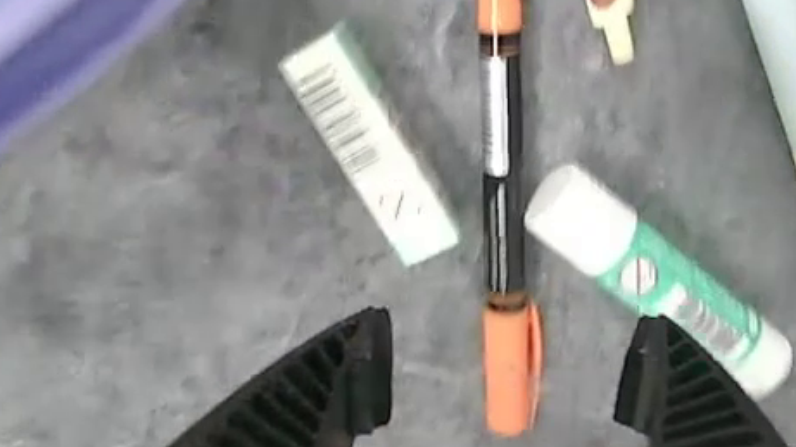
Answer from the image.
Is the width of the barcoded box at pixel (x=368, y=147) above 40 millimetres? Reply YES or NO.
NO

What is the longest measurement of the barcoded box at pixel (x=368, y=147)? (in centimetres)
About 6.2 centimetres

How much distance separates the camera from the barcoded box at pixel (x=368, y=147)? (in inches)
About 7.7 inches

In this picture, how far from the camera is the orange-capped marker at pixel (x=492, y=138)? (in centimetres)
About 20.8 centimetres

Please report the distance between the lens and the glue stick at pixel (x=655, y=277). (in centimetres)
About 20.8 centimetres

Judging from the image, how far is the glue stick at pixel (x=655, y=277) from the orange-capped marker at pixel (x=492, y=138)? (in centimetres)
About 5.7 centimetres

